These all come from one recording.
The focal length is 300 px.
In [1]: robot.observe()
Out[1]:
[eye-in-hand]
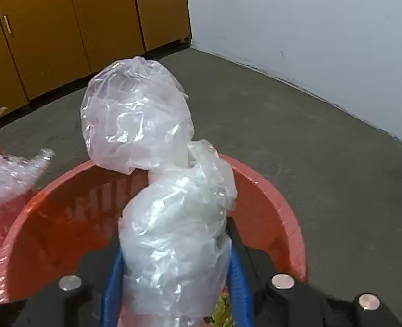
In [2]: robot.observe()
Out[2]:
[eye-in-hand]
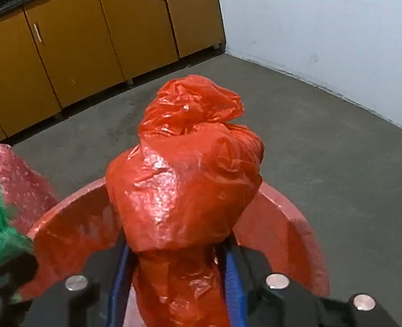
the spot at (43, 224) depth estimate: 10.4 inches
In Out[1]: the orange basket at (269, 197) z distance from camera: 10.7 inches
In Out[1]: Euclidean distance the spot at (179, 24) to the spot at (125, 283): 78.6 inches
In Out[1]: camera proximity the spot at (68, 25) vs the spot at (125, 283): The spot at (125, 283)
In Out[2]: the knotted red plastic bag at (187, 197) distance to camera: 3.5 inches
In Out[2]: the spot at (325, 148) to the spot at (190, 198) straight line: 42.0 inches
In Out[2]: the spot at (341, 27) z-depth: 42.8 inches
